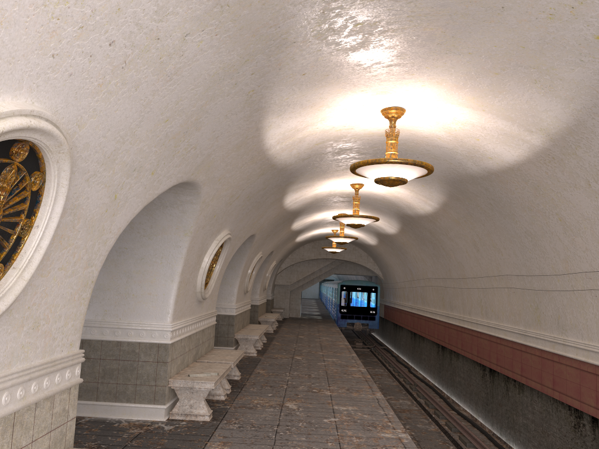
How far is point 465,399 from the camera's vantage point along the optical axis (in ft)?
41.0

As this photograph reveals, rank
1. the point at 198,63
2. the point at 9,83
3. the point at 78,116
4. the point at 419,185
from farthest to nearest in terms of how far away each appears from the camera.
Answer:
the point at 419,185 > the point at 198,63 > the point at 78,116 > the point at 9,83

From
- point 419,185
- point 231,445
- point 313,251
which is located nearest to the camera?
point 231,445

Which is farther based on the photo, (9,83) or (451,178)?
(451,178)

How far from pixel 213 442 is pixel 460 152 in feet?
16.5

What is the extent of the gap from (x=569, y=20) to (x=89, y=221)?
12.5 ft

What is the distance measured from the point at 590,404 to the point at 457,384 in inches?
261

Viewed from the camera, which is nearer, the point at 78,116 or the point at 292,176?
the point at 78,116

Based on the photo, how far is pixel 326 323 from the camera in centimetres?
2425

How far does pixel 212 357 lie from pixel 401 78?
5729 millimetres

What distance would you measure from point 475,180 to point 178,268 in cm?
469

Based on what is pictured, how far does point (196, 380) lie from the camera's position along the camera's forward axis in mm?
6817

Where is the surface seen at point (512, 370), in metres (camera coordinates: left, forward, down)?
(-3.91, 9.52, 2.69)

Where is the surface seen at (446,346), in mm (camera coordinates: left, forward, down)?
(-3993, 14134, 3339)

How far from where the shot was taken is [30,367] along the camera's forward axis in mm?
3332

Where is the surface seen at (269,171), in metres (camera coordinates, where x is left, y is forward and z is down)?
(0.44, 7.65, -0.79)

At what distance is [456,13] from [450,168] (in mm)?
4370

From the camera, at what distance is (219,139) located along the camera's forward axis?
201 inches

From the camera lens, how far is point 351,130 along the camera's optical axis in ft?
23.4

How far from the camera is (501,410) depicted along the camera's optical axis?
1023 cm

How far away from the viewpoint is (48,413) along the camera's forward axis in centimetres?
363

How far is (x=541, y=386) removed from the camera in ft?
27.4

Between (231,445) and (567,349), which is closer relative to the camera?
(231,445)
